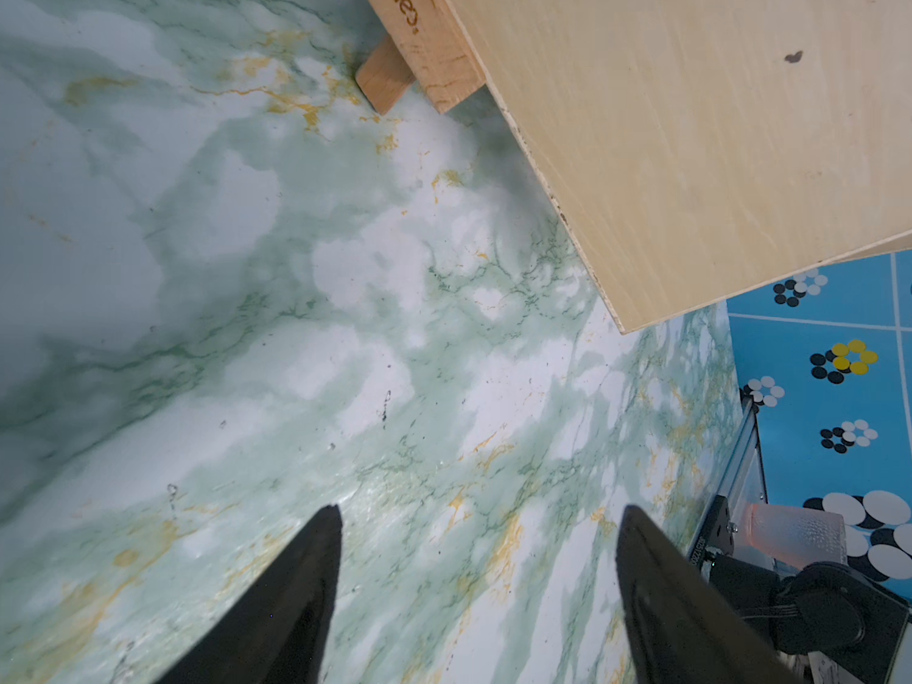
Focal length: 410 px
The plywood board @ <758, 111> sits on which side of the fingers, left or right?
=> Right
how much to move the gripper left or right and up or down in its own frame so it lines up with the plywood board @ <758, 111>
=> Right 108mm, then up 77mm
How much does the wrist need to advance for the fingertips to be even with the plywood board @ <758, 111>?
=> 105mm
